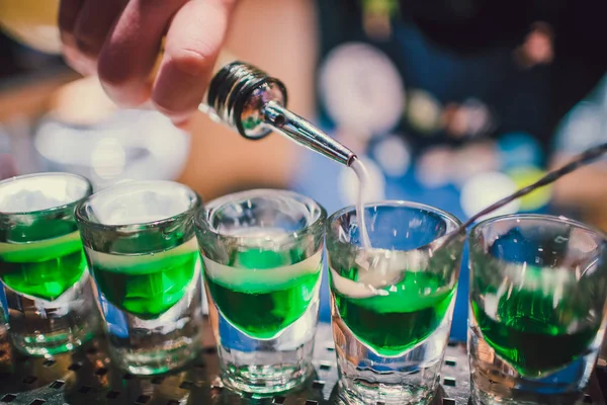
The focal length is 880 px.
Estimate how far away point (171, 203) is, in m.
0.353
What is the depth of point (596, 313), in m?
0.287
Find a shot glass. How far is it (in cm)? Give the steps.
Position in the image: (263, 285)
Edge pixels: (259, 189), (265, 392)
Apparent size = √((265 - 259)² + (392 - 189)²) = 203 px
True size ≈ 7.4 cm
Distance from the camera = focal length × true size / apparent size = 880 × 7.4 / 203 = 32.1 cm
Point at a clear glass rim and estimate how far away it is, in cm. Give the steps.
Position in the image: (259, 193)
Edge pixels: (196, 214), (325, 210)
Apparent size = √((325 - 196)² + (214 - 210)²) = 129 px
True size ≈ 4.8 cm
Distance from the camera = focal length × true size / apparent size = 880 × 4.8 / 129 = 32.7 cm
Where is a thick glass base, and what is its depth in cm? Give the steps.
Position in the image: (266, 354)
Edge pixels: (220, 358), (313, 350)
Apparent size = √((313 - 220)² + (358 - 350)²) = 93 px
True size ≈ 3.5 cm
Distance from the camera = focal length × true size / apparent size = 880 × 3.5 / 93 = 33.1 cm
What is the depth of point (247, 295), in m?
0.311
